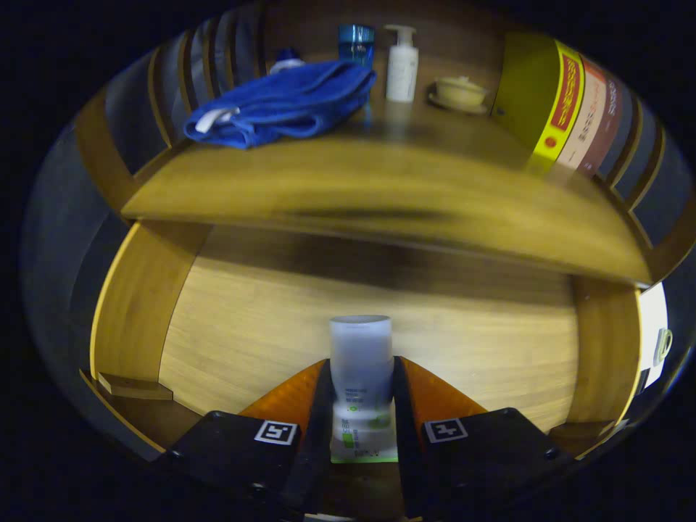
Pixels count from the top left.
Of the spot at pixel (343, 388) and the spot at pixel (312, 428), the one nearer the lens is the spot at pixel (312, 428).
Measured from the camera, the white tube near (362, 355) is 10.9 cm away.
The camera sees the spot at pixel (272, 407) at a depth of 8.0 cm.
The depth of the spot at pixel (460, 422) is 5.7 cm.
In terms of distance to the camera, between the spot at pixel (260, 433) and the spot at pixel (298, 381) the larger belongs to the spot at pixel (298, 381).
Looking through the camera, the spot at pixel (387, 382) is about 10.8 cm away.
